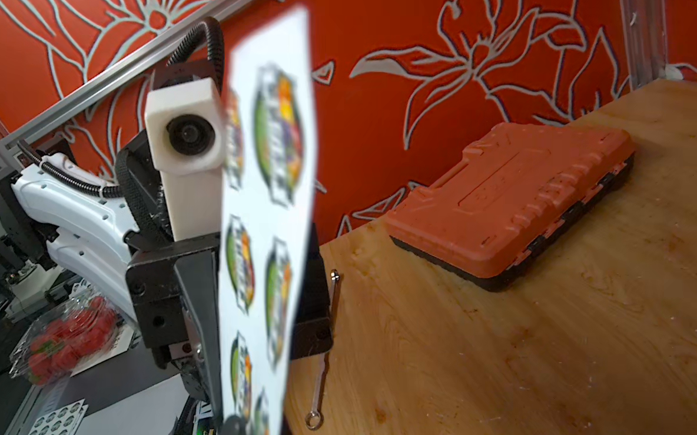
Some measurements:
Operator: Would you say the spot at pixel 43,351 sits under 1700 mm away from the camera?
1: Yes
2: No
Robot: 1: Yes
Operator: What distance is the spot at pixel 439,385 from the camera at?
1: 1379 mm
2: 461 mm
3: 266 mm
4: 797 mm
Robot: 2: 461 mm
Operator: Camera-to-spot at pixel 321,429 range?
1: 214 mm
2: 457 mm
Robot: 2: 457 mm
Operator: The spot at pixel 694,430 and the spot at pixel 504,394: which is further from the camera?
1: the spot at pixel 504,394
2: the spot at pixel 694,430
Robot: 1: the spot at pixel 504,394
